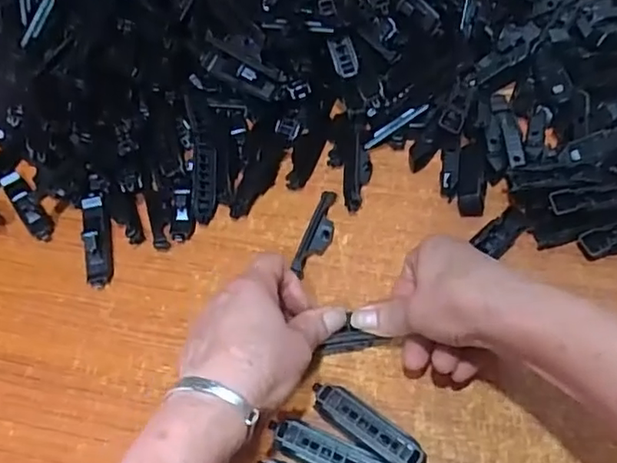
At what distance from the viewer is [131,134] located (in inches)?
19.32

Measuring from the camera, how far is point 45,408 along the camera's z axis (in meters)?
0.41

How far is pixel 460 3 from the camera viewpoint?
0.53 meters

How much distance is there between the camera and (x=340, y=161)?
1.645 ft

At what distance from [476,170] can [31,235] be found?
0.36m

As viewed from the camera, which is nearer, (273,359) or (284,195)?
(273,359)

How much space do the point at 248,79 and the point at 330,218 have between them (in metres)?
0.13

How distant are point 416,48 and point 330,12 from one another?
0.264ft

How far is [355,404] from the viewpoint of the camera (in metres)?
0.38

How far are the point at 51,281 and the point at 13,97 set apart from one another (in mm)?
184

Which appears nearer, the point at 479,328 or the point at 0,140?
the point at 479,328

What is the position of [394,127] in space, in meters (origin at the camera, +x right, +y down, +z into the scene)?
(0.073, -0.088, 0.499)

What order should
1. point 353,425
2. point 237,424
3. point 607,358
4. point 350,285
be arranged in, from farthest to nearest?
point 350,285 → point 353,425 → point 237,424 → point 607,358

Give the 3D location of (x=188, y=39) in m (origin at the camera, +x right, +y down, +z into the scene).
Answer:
(-0.101, -0.162, 0.502)

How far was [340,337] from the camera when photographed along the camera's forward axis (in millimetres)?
407

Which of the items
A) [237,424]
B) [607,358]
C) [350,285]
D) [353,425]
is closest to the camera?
[607,358]

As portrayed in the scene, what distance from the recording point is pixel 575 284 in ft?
1.41

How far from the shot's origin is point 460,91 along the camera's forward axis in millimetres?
509

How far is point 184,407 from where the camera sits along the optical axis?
300 millimetres

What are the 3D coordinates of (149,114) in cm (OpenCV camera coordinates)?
(-13.7, -10.1, 51.1)

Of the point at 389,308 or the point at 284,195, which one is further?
the point at 284,195

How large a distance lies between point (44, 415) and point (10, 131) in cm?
26.2

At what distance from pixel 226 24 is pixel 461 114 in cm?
21.1
